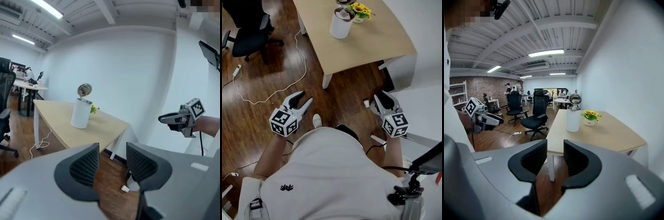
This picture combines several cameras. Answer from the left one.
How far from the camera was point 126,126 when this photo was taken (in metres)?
1.039

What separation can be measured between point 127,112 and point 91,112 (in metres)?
0.654

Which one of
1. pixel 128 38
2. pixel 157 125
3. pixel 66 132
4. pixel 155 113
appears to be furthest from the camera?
pixel 128 38

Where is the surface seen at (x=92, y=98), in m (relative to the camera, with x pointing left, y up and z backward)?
(0.367, 0.237, -1.567)

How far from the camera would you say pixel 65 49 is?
82.01 inches

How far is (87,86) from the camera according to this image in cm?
60.8

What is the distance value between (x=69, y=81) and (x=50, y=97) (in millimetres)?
1277

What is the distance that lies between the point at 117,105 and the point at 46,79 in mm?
3376

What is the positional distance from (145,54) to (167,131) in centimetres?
127.3

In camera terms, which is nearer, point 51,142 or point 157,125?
point 157,125

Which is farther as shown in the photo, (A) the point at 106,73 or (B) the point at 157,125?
(A) the point at 106,73

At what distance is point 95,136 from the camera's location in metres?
0.563

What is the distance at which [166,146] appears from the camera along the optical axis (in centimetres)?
80.5

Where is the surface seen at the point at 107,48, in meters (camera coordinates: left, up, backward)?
(0.058, 1.334, -1.387)

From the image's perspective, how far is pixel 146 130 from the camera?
1141 millimetres

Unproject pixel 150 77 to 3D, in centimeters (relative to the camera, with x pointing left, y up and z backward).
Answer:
(-65.9, 52.4, -108.0)

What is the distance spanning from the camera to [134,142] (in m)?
1.221

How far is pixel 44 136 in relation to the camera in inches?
46.23

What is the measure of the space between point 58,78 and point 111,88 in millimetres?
2009

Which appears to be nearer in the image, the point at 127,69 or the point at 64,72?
the point at 127,69

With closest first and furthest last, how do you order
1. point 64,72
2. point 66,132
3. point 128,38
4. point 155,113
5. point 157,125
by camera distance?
point 66,132
point 157,125
point 155,113
point 128,38
point 64,72

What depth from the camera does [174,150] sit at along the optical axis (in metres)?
0.762

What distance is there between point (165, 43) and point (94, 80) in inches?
61.35
